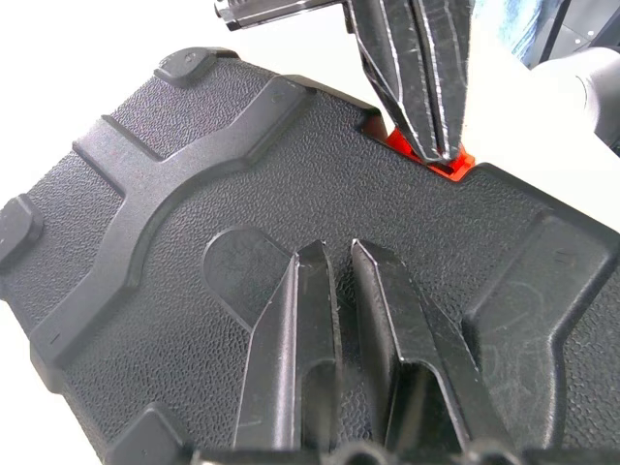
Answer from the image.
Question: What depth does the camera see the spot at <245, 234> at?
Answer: Around 120mm.

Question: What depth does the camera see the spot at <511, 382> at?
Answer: Around 87mm.

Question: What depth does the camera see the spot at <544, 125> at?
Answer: Around 163mm.

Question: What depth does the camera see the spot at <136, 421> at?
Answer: Around 102mm.

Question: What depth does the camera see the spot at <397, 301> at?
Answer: Around 71mm.

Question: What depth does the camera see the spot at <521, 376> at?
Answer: Around 88mm.

